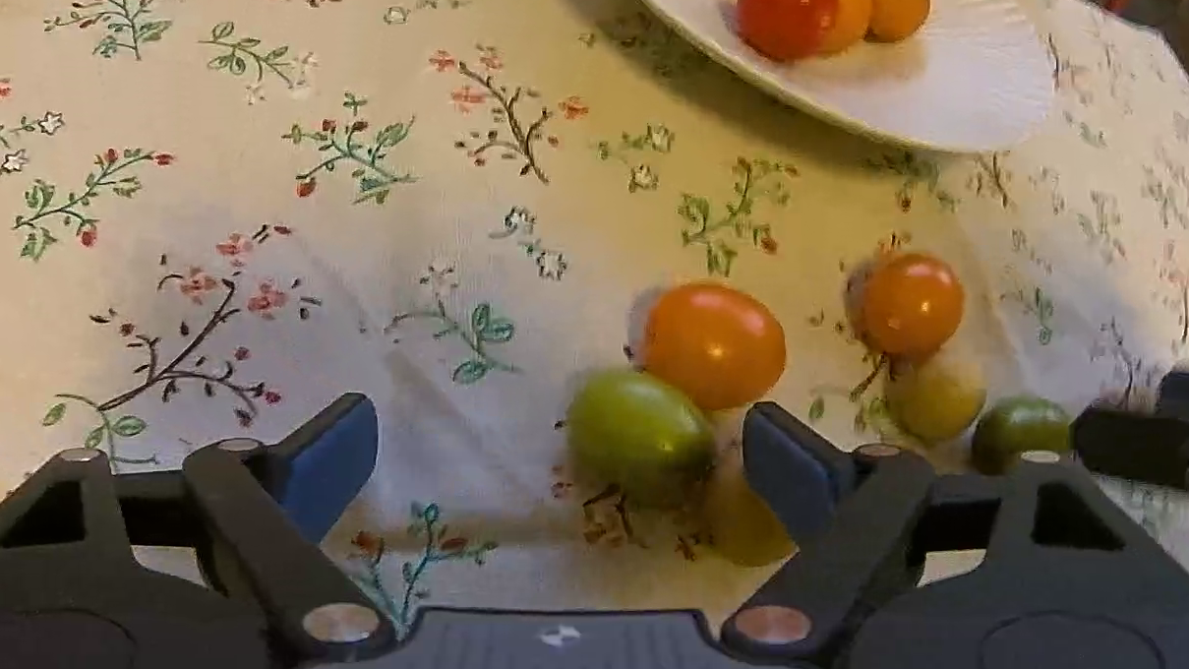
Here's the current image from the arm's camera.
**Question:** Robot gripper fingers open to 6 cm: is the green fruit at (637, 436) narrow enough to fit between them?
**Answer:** yes

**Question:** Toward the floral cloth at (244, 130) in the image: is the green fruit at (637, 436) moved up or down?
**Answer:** up

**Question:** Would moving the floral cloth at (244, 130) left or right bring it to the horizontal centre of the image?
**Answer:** right

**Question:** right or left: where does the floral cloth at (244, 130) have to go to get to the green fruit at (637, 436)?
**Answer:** right

